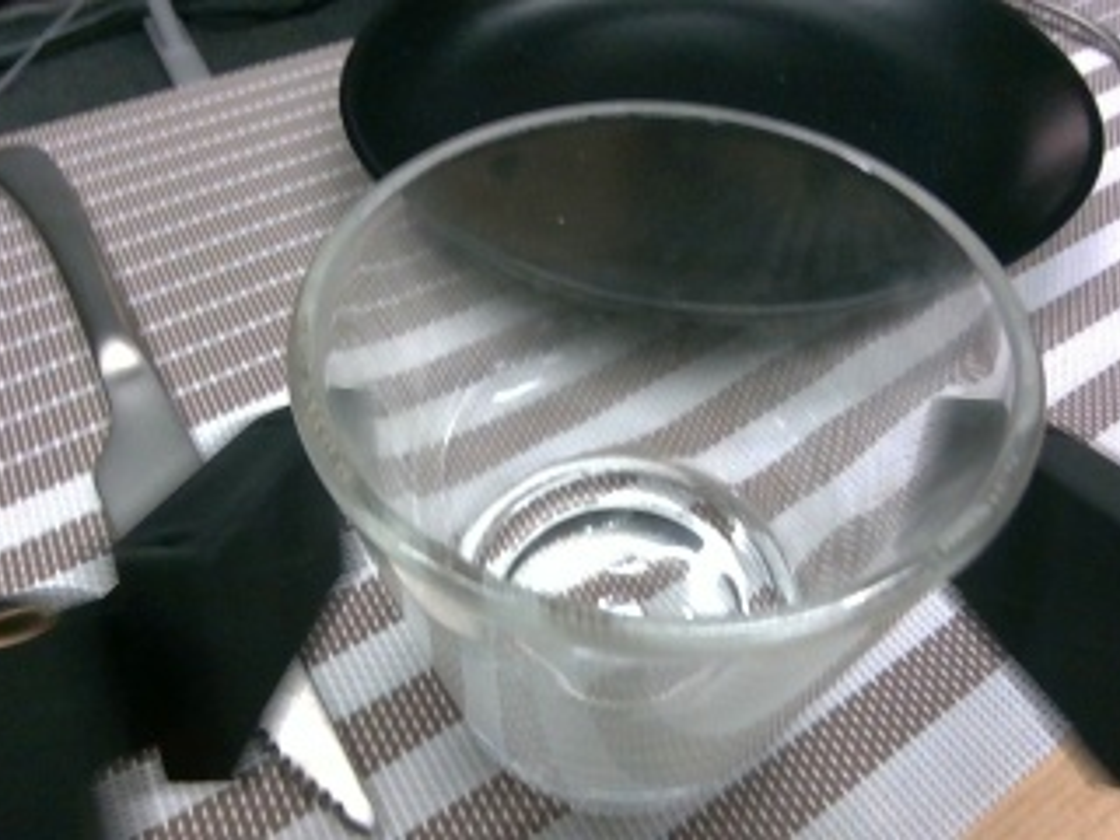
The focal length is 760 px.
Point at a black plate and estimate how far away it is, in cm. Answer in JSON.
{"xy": [925, 78], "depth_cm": 24.4}
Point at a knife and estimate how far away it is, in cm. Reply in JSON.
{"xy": [148, 463], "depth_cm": 16.3}
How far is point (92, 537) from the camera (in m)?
0.155
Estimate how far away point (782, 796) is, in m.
0.126
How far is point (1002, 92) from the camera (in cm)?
22.8
